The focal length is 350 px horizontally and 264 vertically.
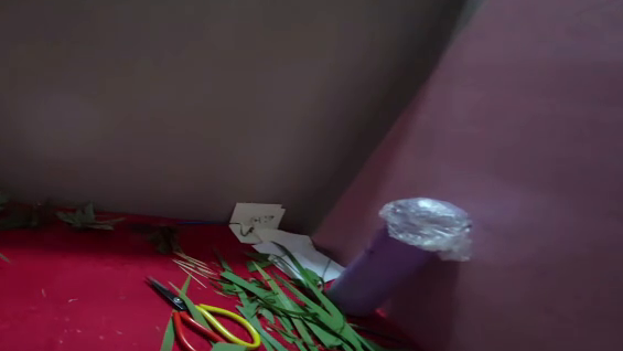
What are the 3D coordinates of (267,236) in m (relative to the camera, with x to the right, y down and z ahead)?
(-0.072, 0.150, 0.662)

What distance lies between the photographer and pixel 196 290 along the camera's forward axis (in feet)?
1.394

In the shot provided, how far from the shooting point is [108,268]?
1.271 feet

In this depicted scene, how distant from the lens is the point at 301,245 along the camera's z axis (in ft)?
2.182

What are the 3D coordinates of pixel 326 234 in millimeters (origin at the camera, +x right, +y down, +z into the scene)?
(29, 144, 696)

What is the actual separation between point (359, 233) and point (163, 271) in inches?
13.15

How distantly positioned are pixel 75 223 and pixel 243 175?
330mm

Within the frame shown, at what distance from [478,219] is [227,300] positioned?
1.073 feet

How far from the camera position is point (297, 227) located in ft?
2.379

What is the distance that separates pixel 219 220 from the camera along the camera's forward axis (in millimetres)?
665

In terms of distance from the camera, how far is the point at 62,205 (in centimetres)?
47.6

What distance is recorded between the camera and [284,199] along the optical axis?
70.9 cm

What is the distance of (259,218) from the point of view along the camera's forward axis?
69.9 cm

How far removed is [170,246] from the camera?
1.632 feet

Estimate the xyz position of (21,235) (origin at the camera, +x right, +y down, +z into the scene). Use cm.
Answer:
(-39.1, 10.6, 37.7)
